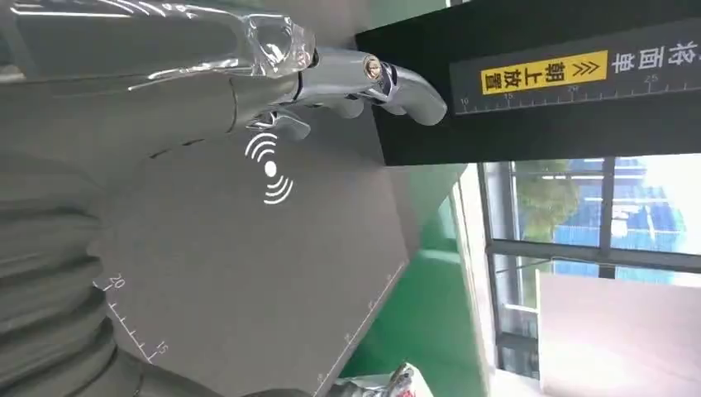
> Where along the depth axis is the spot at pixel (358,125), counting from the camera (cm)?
34.3
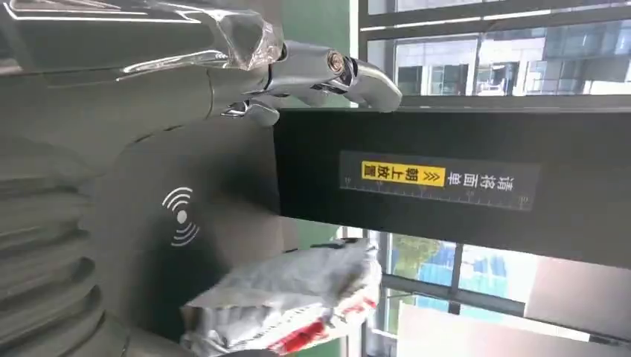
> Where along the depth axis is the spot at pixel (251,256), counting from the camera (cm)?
37.3
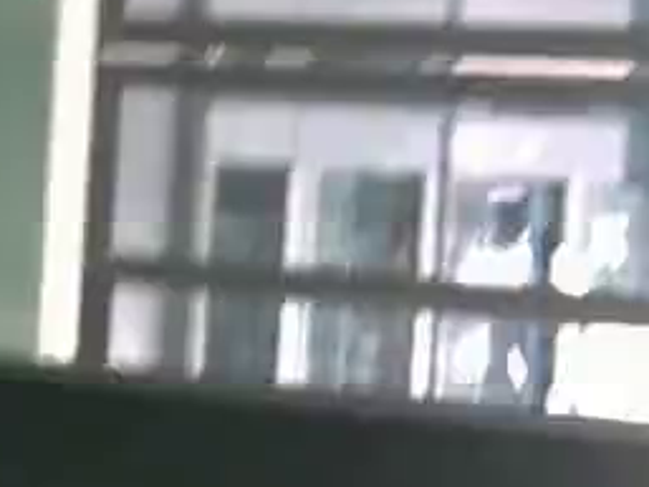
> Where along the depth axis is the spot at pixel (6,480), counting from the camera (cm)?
36.4
